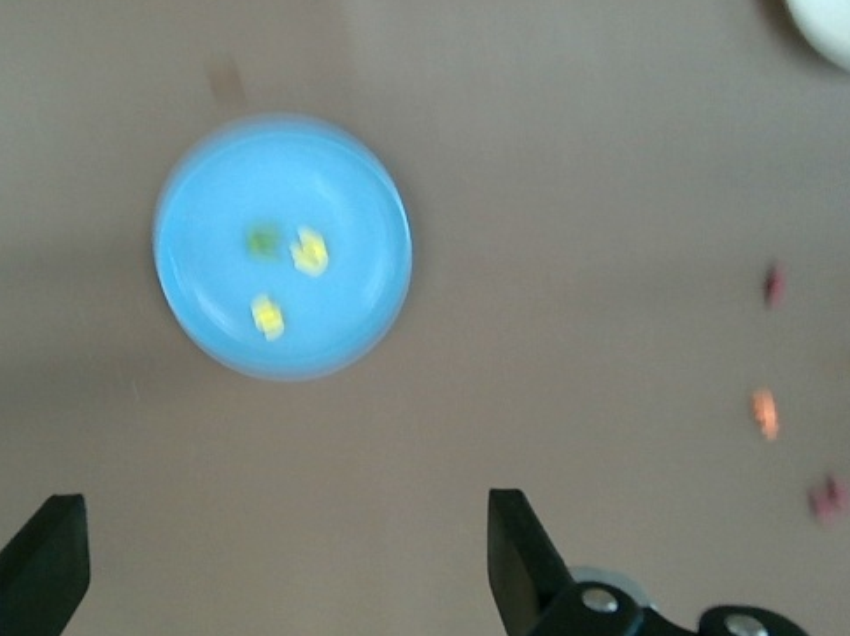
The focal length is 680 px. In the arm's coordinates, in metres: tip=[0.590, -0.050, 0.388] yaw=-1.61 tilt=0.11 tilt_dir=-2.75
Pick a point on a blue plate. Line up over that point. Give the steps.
Blue plate: at (281, 221)
Going straight down, the gripper lands at: (300, 240)
Gap right in the image: about -0.015 m
Gap up in the image: about 0.014 m
Image right, in the arm's axes = (cos(yaw), sin(yaw)) = (cos(-1.61), sin(-1.61)) = (-0.039, -0.999)
Image up, in the arm's axes = (-sin(yaw), cos(yaw)) = (0.999, -0.039)
Move = gap right * image right + gap up * image up = -0.015 * (-0.039, -0.999) + 0.014 * (0.999, -0.039) = (0.015, 0.014) m
New position = tip + move = (0.590, -0.050) + (0.015, 0.014) = (0.605, -0.036) m
Length of the move = sqrt(0.015^2 + 0.014^2) = 0.021 m
Lined up before the move (within 0.02 m)? 0.021 >= 0.02, so no
